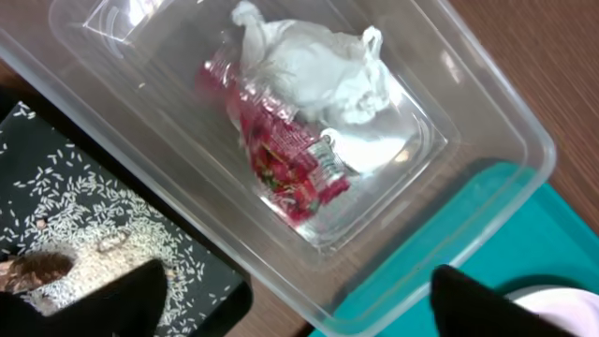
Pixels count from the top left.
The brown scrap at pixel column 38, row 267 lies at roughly 25.6 centimeters from the camera.
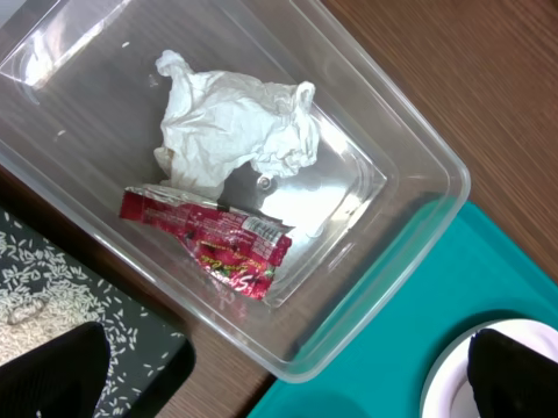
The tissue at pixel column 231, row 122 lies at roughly 25.2 centimeters from the camera.
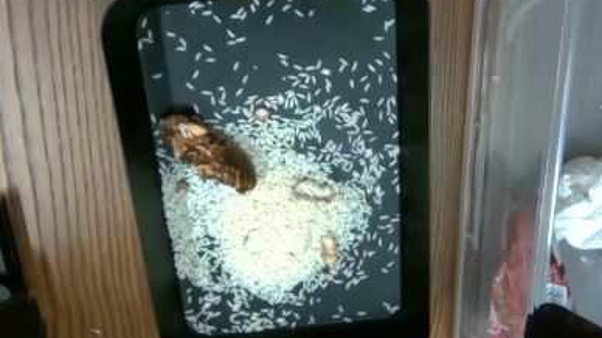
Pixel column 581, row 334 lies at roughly 8.2 centimeters from the camera.
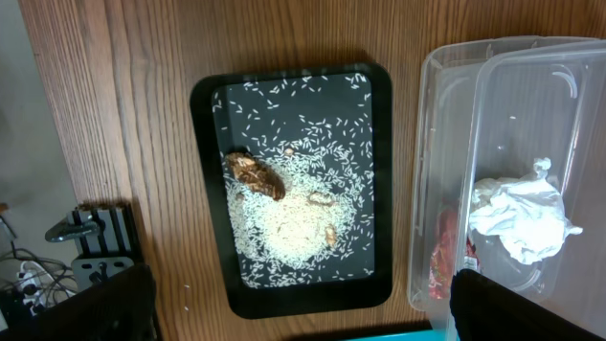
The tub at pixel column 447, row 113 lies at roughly 31.8 centimeters from the camera.
